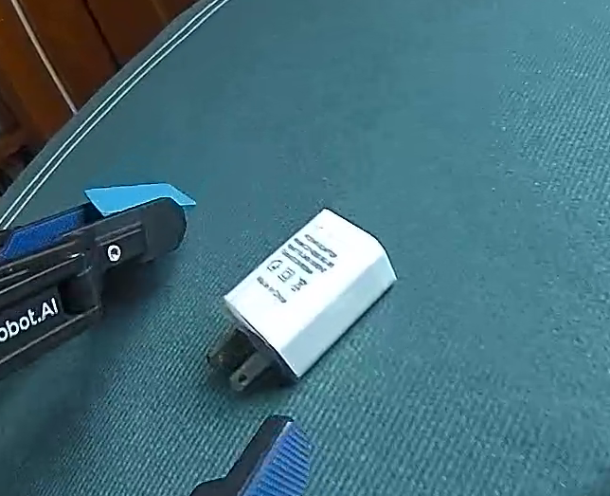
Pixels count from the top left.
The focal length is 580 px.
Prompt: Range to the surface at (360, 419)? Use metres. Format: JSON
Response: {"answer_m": 0.150}

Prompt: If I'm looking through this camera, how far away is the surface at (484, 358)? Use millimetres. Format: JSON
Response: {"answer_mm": 146}

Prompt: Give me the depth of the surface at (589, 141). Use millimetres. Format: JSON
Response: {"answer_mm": 182}

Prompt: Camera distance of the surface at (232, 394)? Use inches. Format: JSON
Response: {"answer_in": 6.9}

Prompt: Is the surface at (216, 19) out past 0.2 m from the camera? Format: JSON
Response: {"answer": true}

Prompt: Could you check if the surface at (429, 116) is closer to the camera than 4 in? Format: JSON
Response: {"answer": false}

